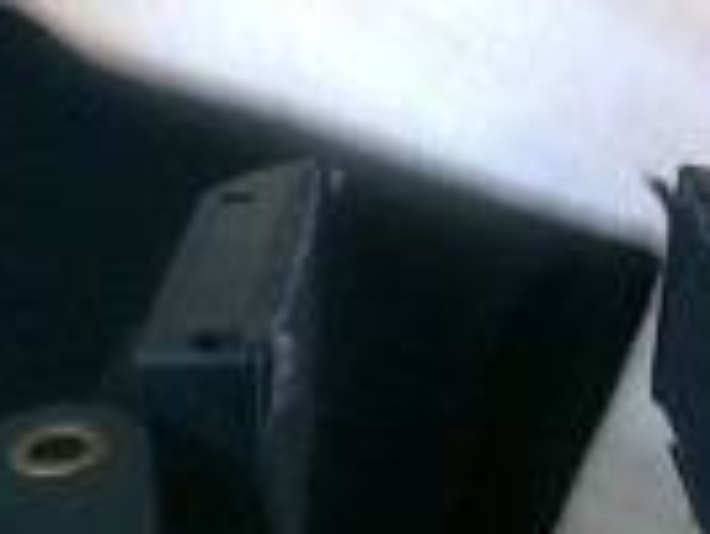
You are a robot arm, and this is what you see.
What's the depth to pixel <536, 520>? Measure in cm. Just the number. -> 13.4
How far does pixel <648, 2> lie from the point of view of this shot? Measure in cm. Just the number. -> 17.4
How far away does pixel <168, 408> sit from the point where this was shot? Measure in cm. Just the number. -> 7.5
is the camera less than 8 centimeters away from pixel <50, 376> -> No.
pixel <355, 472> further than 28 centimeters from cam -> No.
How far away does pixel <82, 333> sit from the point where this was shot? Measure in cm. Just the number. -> 16.0
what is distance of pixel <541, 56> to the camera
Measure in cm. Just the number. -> 17.2
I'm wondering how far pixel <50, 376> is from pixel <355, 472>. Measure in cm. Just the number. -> 4.6
